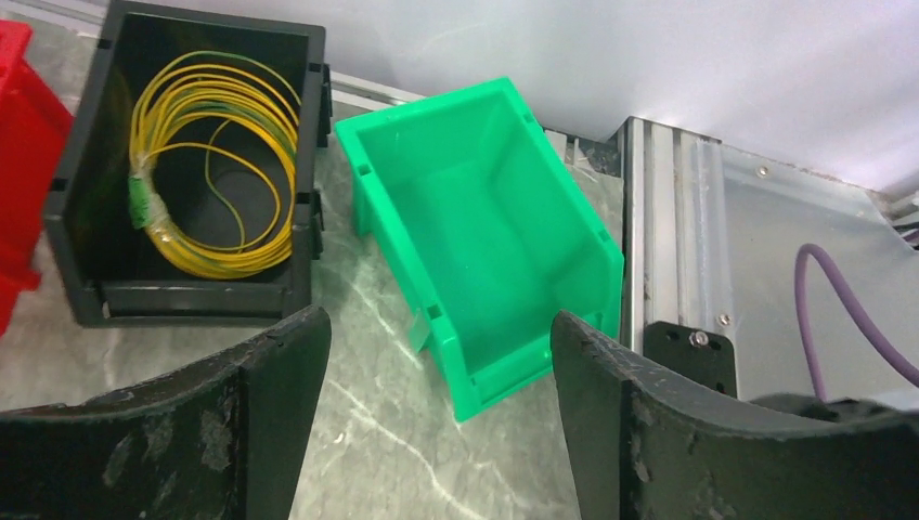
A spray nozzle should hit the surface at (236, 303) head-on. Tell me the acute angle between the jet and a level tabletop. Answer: 39°
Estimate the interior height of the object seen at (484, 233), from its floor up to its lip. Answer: 7.7 centimetres
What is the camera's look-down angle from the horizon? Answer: 65°
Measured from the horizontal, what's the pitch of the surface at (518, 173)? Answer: 88°
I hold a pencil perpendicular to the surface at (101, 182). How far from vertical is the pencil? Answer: 86°
